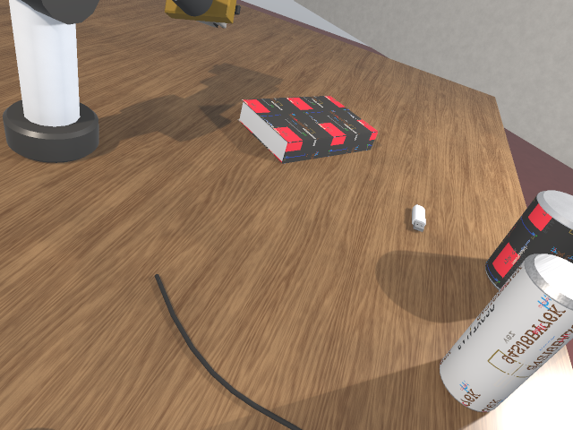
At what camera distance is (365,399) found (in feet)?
1.068

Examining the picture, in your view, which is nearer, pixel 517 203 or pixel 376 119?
pixel 517 203

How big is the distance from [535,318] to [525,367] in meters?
0.046

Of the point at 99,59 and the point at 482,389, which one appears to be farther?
the point at 99,59

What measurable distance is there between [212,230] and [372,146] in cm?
35.5

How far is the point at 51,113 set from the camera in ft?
1.416

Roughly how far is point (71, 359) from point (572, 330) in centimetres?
33.6

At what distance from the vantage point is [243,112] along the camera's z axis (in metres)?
0.624

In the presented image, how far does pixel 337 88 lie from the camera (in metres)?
0.855

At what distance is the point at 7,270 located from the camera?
0.334 meters

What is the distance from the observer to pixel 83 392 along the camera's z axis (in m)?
0.277

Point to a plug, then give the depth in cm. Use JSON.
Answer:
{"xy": [418, 218], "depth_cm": 53.0}

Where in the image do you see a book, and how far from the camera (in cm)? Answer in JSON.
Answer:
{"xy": [305, 127], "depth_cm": 59.7}

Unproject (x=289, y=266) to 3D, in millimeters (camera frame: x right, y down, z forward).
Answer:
(3, 51, 419)

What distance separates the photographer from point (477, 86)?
3.631m

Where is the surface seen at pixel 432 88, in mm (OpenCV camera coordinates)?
(356, -308, 1027)

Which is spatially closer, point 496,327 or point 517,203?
point 496,327

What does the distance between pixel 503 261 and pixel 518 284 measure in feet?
0.629

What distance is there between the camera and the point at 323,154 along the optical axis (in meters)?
0.609
